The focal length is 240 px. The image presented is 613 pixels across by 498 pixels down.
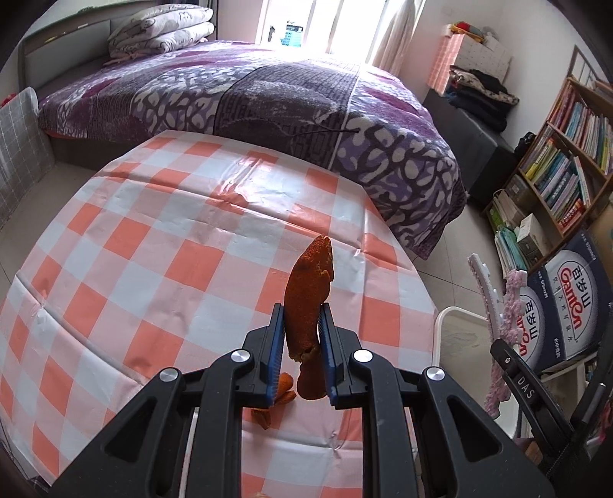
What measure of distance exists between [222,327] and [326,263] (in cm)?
15.5

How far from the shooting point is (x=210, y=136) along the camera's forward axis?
0.416m

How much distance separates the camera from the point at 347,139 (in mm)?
403

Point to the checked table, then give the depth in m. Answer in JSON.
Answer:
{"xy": [153, 237], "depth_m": 0.255}

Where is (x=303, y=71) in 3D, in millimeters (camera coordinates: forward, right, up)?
(548, 4, 543)

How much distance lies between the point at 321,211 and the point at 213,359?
9.40 inches

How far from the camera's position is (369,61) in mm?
1567

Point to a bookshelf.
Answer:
(563,161)

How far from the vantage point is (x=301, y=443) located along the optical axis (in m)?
0.166

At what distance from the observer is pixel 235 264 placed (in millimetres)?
260

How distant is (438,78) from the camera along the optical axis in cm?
132.1

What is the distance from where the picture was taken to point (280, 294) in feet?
0.826

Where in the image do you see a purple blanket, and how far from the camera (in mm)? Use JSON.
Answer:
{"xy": [268, 95], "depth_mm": 390}

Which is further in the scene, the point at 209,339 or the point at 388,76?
the point at 388,76

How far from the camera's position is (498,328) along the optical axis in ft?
0.524

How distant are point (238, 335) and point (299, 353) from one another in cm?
13.3

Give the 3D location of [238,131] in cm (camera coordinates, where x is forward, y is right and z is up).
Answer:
(42.2, -12.9, 24.7)

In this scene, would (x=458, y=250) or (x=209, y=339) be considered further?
(x=458, y=250)

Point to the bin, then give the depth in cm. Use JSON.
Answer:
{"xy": [456, 337], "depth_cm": 32.9}

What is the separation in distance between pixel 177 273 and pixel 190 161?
210mm

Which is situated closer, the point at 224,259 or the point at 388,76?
the point at 224,259

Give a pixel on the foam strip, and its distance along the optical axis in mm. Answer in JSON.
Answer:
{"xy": [494, 306], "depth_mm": 169}
